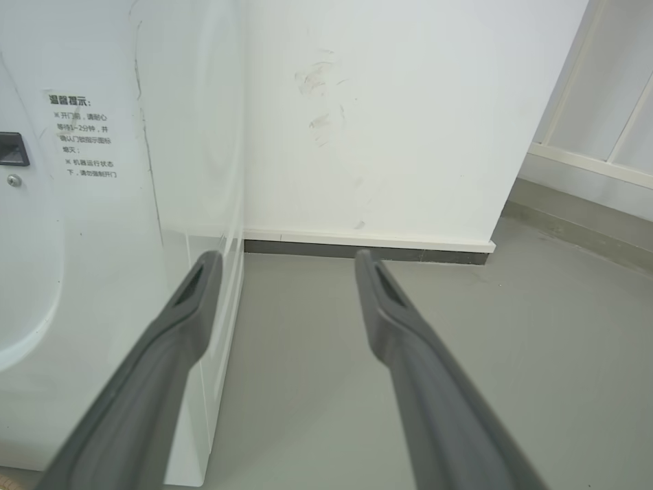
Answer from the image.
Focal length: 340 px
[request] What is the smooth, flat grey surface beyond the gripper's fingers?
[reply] It is the floor.
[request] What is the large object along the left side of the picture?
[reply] It looks like a white front-loading washing machine.
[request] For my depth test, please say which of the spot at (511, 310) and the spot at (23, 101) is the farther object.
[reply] Of the spot at (511, 310) and the spot at (23, 101), the one with the larger depth is the spot at (511, 310).
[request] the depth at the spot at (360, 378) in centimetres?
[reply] Looking through the camera, the spot at (360, 378) is about 67 cm away.
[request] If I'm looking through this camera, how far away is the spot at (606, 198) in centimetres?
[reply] By my estimate, the spot at (606, 198) is 141 cm from the camera.
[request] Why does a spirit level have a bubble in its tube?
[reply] The bubble settles between the marks when the surface is level, so you can see whether it's tilted.
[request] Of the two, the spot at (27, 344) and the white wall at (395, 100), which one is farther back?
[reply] Of the spot at (27, 344) and the white wall at (395, 100), the one with the larger depth is the white wall at (395, 100).
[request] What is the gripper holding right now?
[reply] Nothing; it's empty.
